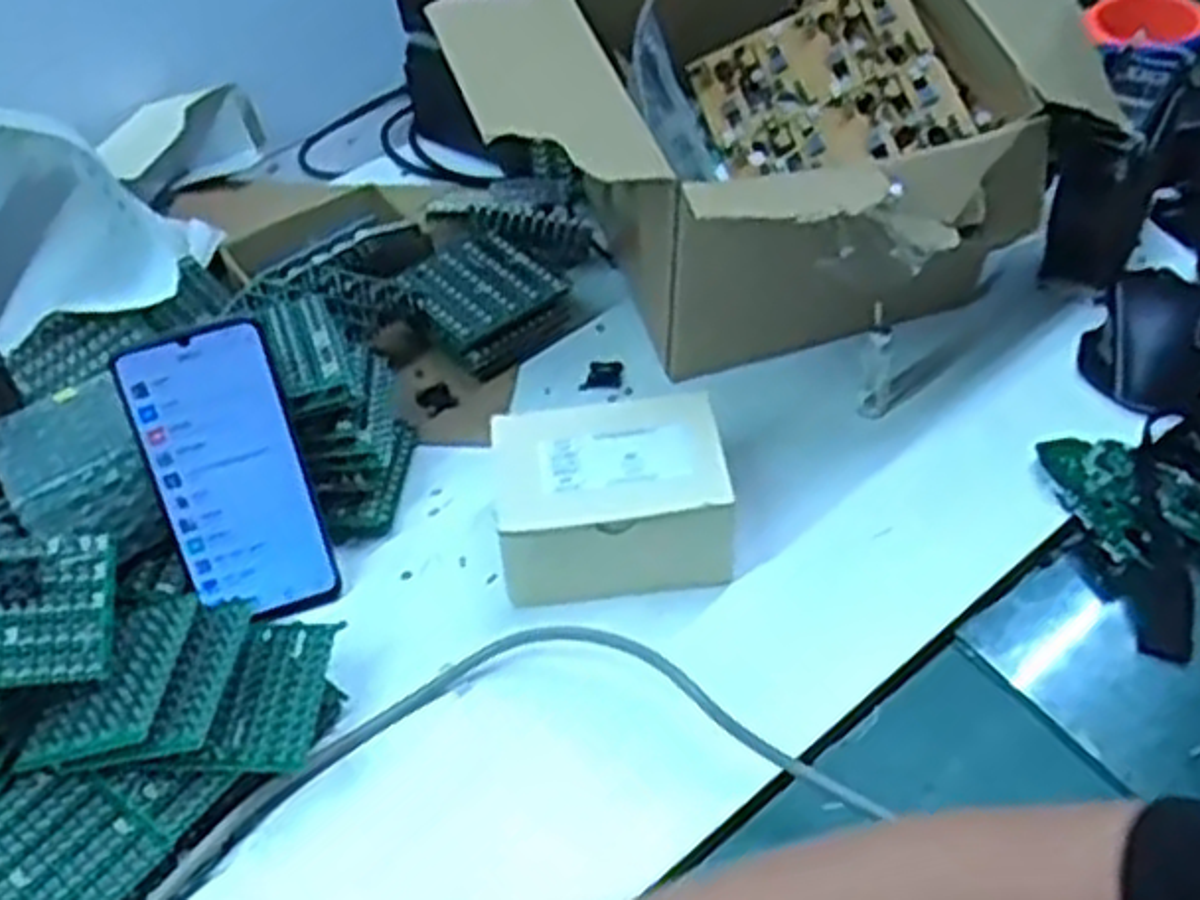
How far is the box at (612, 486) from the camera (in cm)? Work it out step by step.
Edges: (495, 513), (733, 485)
True span across the view ≈ 12.9 cm
Span in pixels = sqrt((733 - 495)^2 + (513 - 485)^2) = 240 px
Focal length ≈ 1270 px
Distance from the camera = focal length * true span / span in pixels = 1270 * 12.9 / 240 = 68.3 cm
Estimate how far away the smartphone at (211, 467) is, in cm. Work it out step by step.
Edges: (180, 333), (275, 617)
True span across the view ≈ 15.6 cm
Span in pixels = sqrt((275 - 180)^2 + (617 - 333)^2) = 299 px
Distance from the camera = focal length * true span / span in pixels = 1270 * 15.6 / 299 = 66.3 cm
